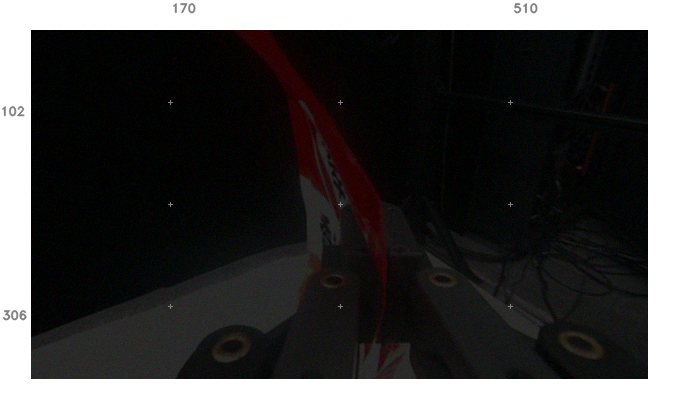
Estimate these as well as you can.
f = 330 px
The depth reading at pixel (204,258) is 4.2 feet.
